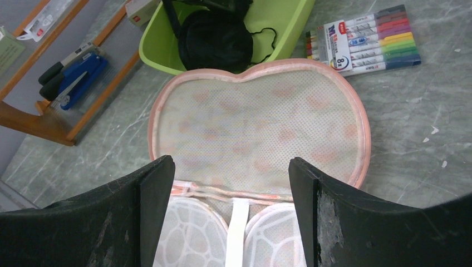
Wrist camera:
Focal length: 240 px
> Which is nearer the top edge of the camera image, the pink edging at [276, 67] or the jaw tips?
The pink edging at [276, 67] is nearer the top of the camera image than the jaw tips.
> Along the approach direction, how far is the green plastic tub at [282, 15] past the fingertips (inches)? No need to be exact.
Roughly 14 inches ahead of the tips.
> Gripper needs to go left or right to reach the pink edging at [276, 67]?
Should be right.
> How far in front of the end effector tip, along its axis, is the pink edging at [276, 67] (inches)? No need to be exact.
7 inches ahead.
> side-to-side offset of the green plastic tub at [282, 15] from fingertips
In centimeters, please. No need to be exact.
8 centimeters right, roughly.
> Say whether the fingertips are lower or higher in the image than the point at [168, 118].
The fingertips are lower in the image.
